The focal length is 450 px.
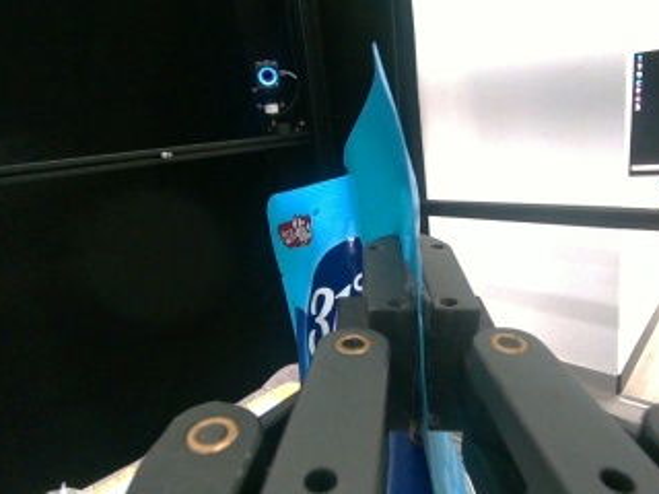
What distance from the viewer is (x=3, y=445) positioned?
1139mm

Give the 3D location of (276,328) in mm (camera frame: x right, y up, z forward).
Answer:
(-184, -292, 1630)

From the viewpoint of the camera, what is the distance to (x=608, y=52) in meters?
1.250

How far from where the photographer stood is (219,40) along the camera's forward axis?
132.3 centimetres

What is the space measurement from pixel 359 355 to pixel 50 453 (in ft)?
4.735

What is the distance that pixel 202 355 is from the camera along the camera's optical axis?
1.443 meters

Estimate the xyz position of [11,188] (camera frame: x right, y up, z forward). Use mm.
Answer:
(-723, 134, 1078)

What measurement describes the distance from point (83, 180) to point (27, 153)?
12.4 centimetres

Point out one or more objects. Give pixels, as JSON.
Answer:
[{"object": "thin blue pouch", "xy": [390, 206]}]

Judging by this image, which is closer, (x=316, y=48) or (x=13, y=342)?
(x=13, y=342)

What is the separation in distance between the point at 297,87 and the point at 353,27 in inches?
9.79

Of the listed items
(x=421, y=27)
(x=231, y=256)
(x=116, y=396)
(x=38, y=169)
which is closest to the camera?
(x=38, y=169)

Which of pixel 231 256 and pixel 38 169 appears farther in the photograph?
pixel 231 256

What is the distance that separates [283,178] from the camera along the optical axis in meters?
1.505

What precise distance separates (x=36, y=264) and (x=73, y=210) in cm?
15.2

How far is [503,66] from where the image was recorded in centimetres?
147.6

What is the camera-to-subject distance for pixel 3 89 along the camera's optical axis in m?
1.039

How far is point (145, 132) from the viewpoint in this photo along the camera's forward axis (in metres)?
1.233
